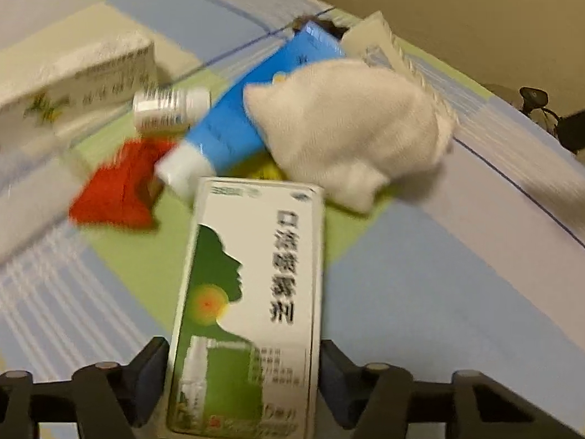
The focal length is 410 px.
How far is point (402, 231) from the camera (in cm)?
21.3
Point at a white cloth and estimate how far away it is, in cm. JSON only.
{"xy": [350, 129], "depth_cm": 18.3}
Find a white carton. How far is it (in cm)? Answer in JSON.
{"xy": [67, 90], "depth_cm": 23.3}
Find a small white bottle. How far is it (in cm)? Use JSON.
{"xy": [172, 104], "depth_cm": 23.1}
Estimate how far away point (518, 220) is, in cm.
21.8
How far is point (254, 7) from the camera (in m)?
0.339
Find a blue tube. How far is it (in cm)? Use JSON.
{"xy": [244, 118], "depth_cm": 20.6}
